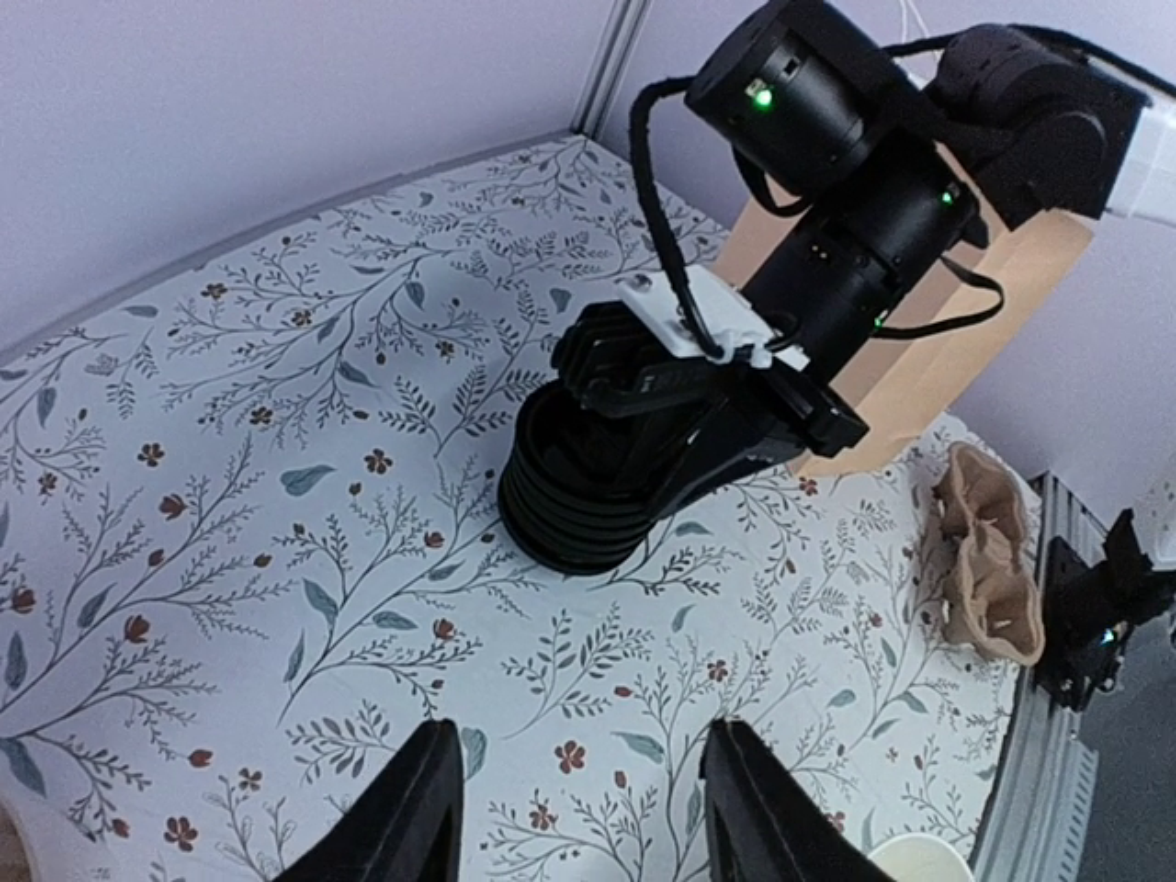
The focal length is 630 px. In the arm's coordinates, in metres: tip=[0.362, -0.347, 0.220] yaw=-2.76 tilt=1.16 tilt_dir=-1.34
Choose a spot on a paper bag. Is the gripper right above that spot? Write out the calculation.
Paper bag: at (901, 384)
Where the gripper would land: (441, 819)
Gap right in the image ≈ 0.264 m
Gap up in the image ≈ 0.254 m
Image right, in the arm's axes = (cos(yaw), sin(yaw)) = (cos(-2.76), sin(-2.76)) = (-0.928, -0.372)
Image up, in the arm's axes = (-sin(yaw), cos(yaw)) = (0.372, -0.928)
Move = gap right · image right + gap up · image up = 0.264 · (-0.928, -0.372) + 0.254 · (0.372, -0.928) = (-0.151, -0.334) m
Goal = tip + move = (0.362, -0.347) + (-0.151, -0.334) = (0.211, -0.681) m
Distance to move = √((-0.151)² + (-0.334)²) = 0.367 m
Lined up (within 0.02 m)? 0.367 ≥ 0.02, so no
